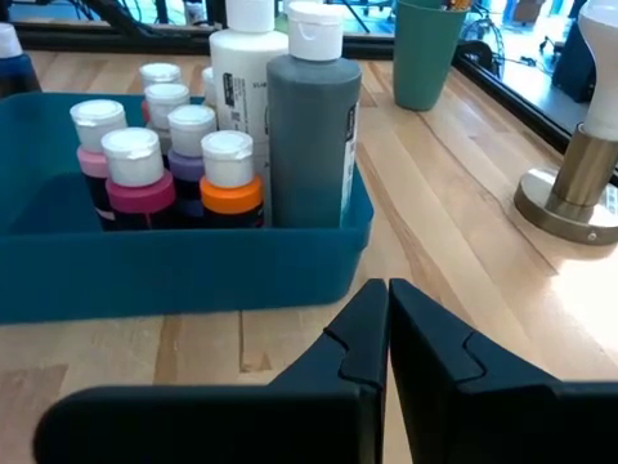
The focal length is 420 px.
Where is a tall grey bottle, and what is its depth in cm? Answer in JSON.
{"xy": [313, 79], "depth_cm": 20.3}
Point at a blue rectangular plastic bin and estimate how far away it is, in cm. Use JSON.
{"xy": [39, 268], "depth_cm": 20.8}
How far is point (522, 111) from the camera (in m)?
0.564
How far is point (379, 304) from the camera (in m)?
0.088
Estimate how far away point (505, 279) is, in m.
0.305
